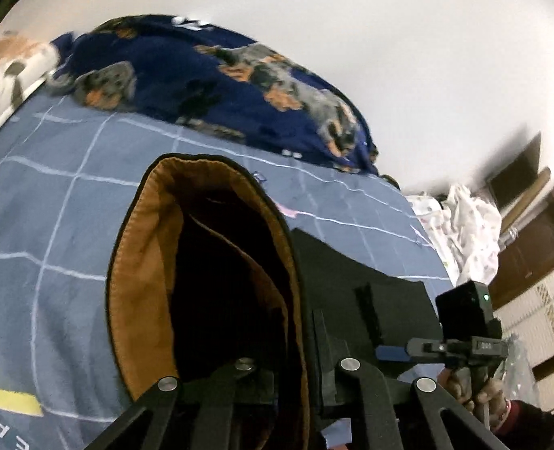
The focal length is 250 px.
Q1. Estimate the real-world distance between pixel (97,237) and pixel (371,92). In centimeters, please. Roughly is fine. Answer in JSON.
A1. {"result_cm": 76}

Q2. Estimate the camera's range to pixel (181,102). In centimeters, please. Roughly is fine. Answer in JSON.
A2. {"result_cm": 36}

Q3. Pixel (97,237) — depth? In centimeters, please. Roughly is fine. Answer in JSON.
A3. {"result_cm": 20}

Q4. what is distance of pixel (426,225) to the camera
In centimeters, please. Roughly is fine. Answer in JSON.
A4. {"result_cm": 102}

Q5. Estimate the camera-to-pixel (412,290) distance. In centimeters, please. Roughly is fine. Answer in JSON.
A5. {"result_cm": 44}

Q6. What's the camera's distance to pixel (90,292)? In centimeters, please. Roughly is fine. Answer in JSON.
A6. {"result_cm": 17}

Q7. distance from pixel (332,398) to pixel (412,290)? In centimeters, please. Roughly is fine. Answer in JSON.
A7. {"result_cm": 47}

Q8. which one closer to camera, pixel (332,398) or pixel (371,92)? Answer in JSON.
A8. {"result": "pixel (332,398)"}

